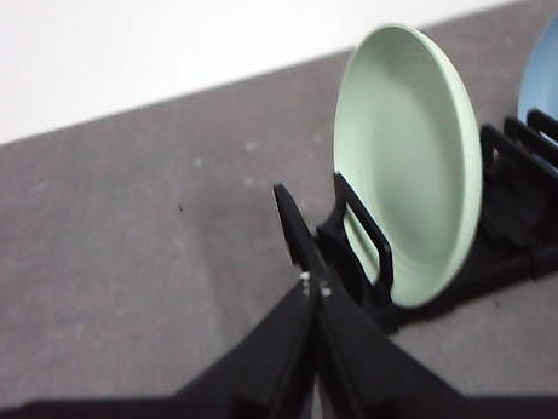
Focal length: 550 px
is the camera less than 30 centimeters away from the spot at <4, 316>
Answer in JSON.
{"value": false}

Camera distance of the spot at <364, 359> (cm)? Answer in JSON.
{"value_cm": 9}

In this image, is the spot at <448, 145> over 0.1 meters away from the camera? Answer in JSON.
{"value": true}

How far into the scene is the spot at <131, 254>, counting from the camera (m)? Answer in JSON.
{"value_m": 0.54}

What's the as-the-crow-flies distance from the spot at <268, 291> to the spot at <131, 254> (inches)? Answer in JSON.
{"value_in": 6}

